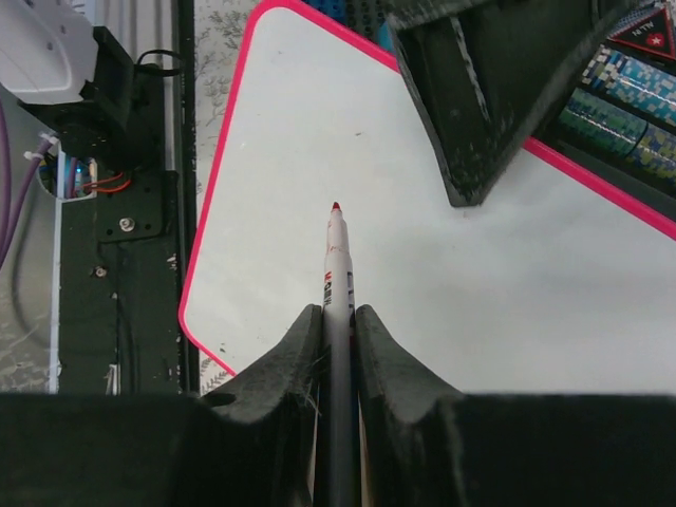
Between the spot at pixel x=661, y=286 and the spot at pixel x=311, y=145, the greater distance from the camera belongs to the spot at pixel x=311, y=145.
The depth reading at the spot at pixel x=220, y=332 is 38.6 centimeters.
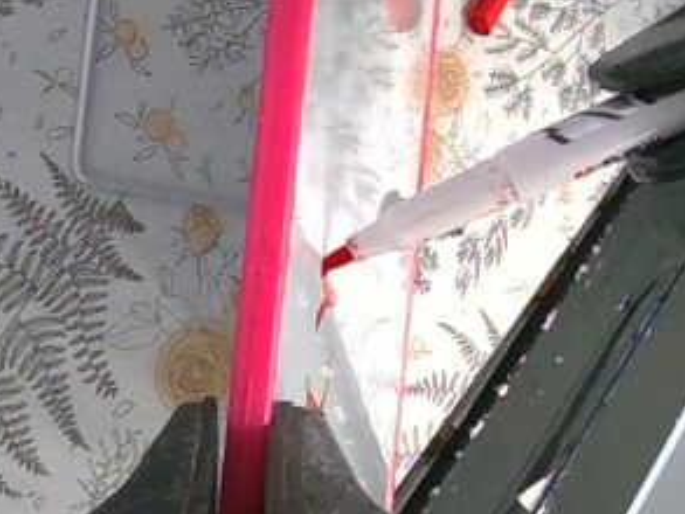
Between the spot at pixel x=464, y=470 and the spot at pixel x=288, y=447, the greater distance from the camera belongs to the spot at pixel x=464, y=470.
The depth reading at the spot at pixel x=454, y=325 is 48.5 centimeters.
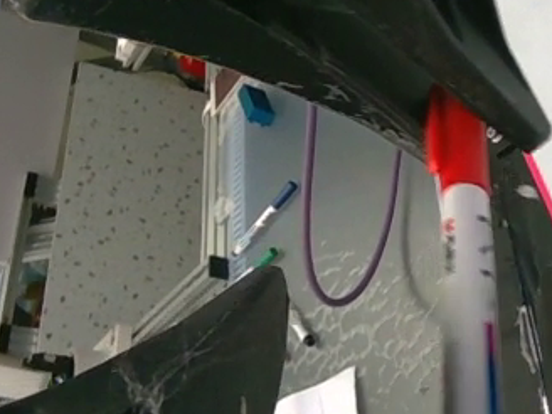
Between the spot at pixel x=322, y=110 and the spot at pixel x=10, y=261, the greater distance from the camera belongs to the spot at pixel x=10, y=261.
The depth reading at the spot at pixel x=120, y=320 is 244.2 centimeters.
